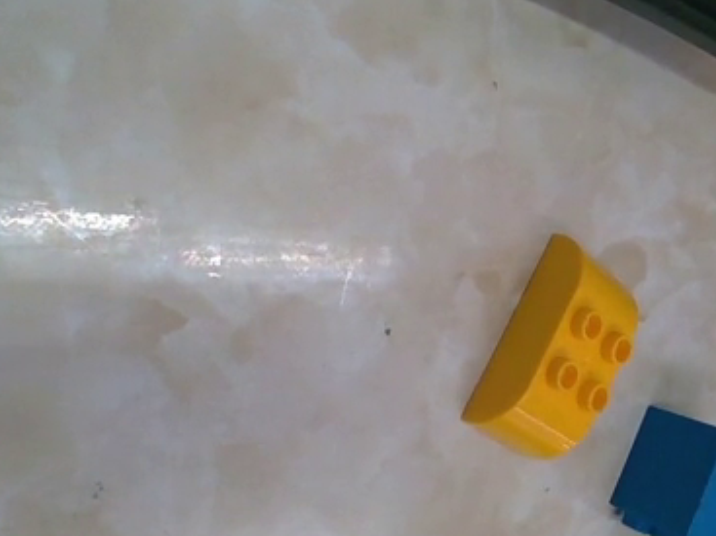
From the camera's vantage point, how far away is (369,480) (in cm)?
20.8

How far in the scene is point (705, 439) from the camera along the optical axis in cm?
24.9

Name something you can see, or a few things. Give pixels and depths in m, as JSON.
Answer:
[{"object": "blue brick", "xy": [689, 482], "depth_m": 0.247}]

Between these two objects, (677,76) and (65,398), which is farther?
(677,76)

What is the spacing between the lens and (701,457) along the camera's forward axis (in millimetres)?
247

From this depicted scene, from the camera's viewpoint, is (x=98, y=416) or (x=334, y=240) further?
(x=334, y=240)

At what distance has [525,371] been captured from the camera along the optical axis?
21.5cm

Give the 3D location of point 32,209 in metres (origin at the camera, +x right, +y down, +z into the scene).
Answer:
(-0.065, -0.012, 0.155)

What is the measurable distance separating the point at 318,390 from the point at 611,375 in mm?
92

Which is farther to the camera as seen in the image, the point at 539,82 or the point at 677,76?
the point at 677,76

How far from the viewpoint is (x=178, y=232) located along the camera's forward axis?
0.172 metres

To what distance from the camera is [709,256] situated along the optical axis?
0.914 ft

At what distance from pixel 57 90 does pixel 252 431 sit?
88 millimetres

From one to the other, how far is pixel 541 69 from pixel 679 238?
88 mm

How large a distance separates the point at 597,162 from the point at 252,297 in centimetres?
12.2

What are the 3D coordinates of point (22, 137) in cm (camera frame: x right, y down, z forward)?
(-6.6, -2.5, 15.3)

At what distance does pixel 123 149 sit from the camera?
16.4cm

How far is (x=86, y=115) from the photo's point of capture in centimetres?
15.9
